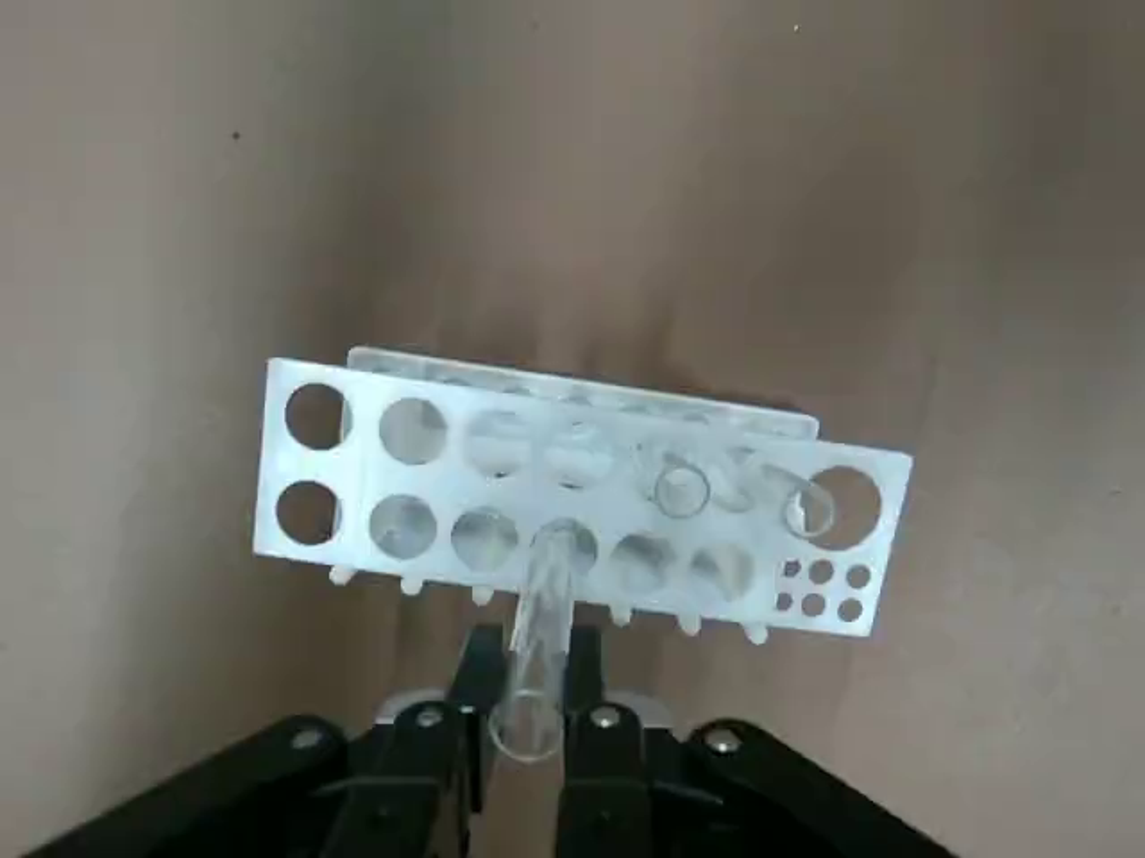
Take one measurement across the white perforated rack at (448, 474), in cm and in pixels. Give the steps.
Real size: about 22.1 cm
Opposite edges: (262, 452), (892, 542)
Size in the image = sqrt((892 - 262)^2 + (542 - 452)^2) = 636 px
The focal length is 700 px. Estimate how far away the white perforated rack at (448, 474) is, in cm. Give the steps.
Distance = focal length * real size / size in the image = 700 * 22.1 / 636 = 24.3 cm
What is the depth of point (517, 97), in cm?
30.4
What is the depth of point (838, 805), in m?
0.09
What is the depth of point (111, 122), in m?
0.30
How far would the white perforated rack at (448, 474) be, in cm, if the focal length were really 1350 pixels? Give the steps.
Distance = focal length * real size / size in the image = 1350 * 22.1 / 636 = 46.9 cm
